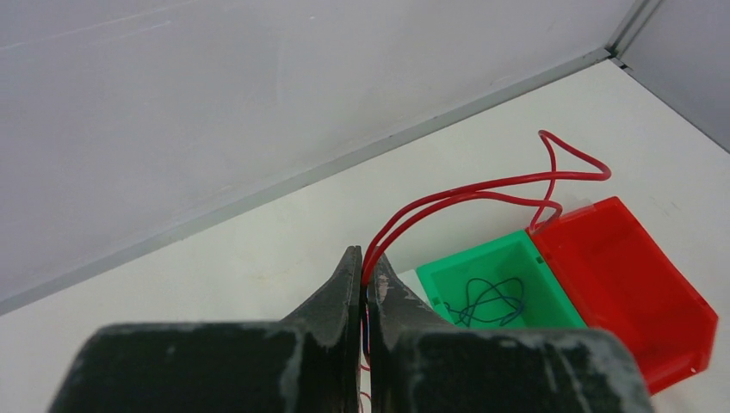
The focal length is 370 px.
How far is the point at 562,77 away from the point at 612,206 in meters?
0.321

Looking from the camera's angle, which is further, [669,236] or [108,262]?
[669,236]

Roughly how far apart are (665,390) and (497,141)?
13.46 inches

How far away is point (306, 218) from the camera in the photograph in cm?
45.4

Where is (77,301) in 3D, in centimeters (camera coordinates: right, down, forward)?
(-31.0, 9.9, 38.8)

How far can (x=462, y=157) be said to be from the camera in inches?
20.19

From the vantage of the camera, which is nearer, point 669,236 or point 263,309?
point 263,309

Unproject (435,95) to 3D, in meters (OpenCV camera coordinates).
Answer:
(0.090, -0.157, 0.521)

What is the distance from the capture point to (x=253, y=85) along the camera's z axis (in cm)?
35.1

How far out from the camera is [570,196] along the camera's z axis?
0.488 metres

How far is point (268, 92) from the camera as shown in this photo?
365 mm

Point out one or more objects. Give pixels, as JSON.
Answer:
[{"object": "red cable", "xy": [483, 194]}]

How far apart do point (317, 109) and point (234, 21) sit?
0.140 meters

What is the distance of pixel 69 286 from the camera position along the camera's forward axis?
1.305 ft

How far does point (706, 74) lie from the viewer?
587 mm

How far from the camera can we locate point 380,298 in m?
0.092

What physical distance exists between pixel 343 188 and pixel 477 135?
21.3 cm

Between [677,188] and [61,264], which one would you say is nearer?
[61,264]
